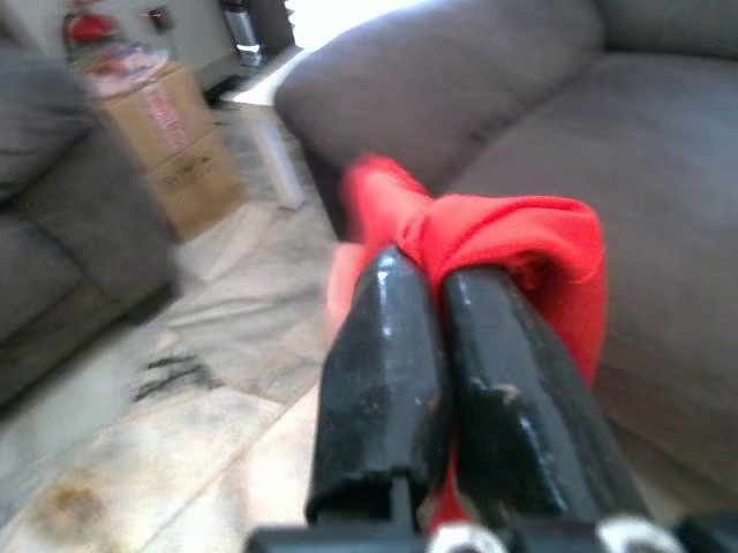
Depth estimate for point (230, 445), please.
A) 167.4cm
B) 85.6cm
B
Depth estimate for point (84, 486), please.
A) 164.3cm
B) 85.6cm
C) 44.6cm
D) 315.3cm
B
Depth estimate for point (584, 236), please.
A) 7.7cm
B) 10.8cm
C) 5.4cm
A
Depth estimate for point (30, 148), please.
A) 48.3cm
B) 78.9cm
B
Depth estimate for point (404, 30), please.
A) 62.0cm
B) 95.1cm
A
